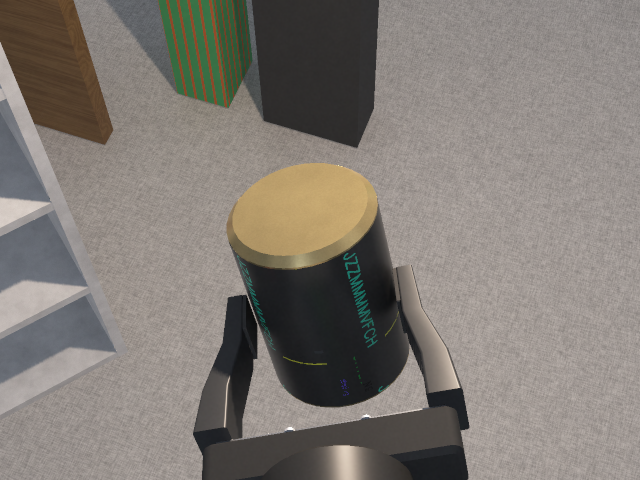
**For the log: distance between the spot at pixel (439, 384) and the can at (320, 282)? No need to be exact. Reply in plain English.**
Straight line: 7 cm.

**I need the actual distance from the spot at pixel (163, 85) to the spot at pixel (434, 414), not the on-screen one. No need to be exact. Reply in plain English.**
I get 171 cm.

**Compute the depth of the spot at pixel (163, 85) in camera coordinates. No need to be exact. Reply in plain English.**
Roughly 209 cm from the viewpoint.

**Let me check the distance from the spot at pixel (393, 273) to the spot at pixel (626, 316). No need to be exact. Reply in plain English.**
I get 139 cm.

